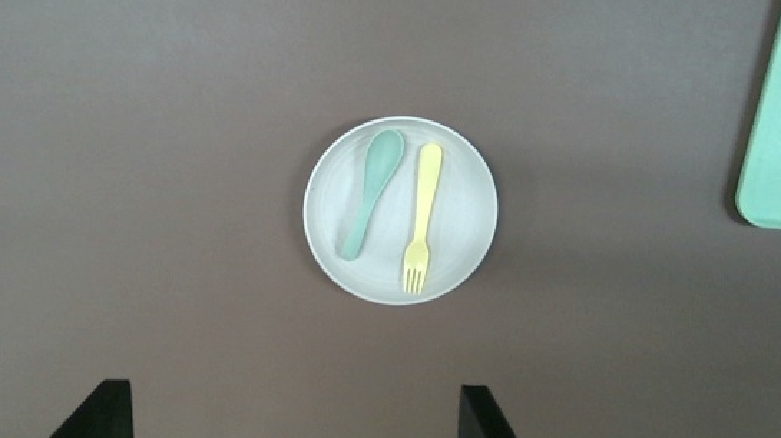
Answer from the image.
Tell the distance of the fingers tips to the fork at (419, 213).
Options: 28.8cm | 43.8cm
43.8cm
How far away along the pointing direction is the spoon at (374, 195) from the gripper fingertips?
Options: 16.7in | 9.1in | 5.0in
16.7in
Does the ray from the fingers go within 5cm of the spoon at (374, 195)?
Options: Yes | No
No
